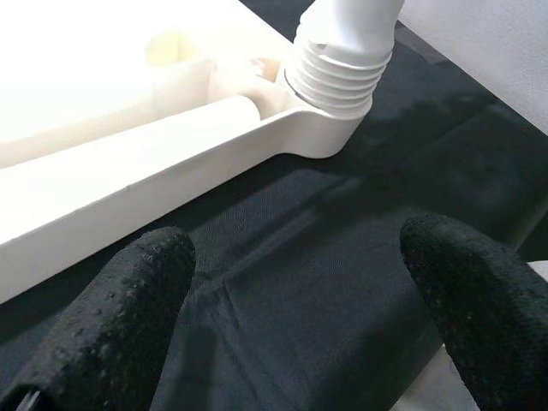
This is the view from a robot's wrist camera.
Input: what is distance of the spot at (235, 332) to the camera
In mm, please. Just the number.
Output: 156
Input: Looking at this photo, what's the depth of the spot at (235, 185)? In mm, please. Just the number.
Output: 203
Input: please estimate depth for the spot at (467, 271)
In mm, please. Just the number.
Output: 73
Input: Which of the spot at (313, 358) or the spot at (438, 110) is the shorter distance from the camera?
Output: spot at (313, 358)
